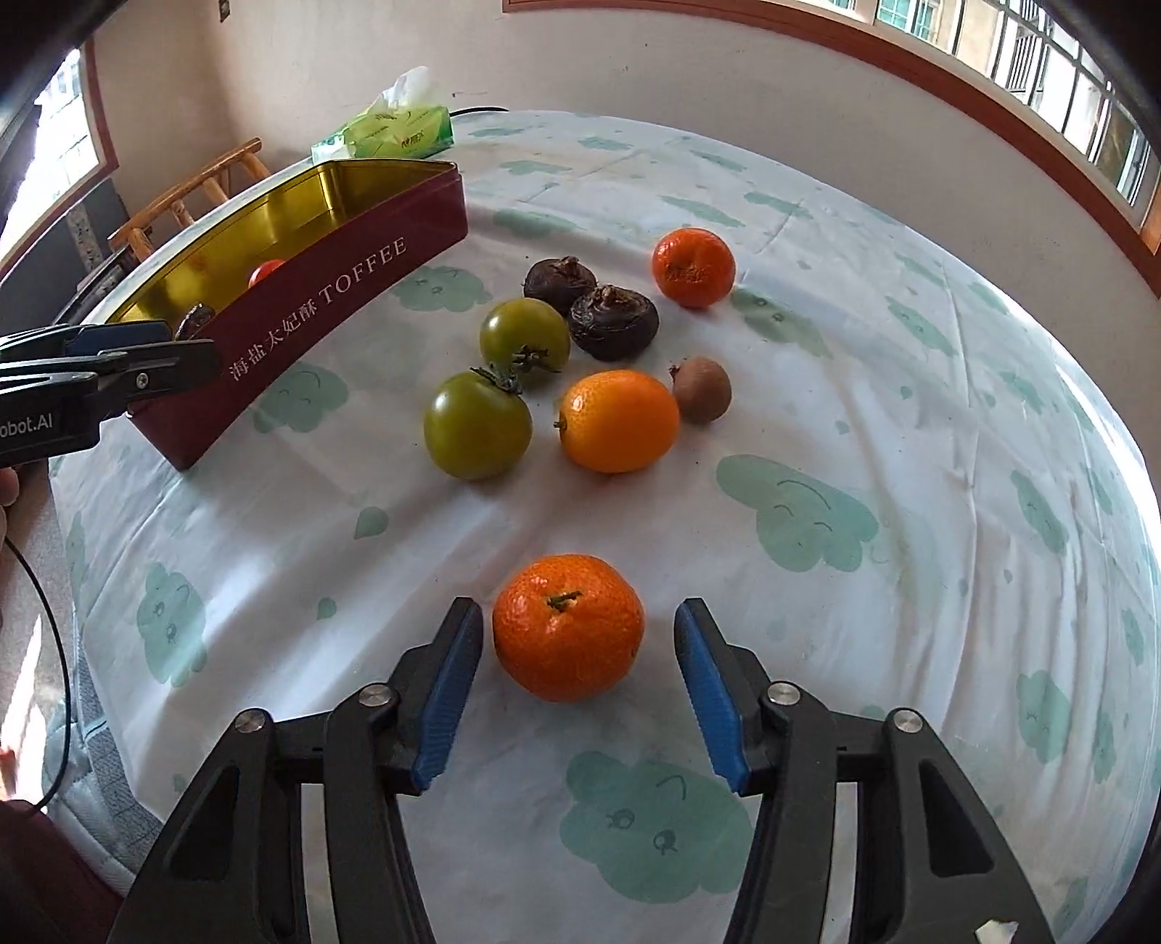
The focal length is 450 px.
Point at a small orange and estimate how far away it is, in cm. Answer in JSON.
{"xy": [566, 621], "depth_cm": 9.5}
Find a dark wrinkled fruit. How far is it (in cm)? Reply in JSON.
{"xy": [614, 322], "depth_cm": 17.6}
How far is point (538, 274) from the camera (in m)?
0.197
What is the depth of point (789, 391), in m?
0.188
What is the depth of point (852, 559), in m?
0.146
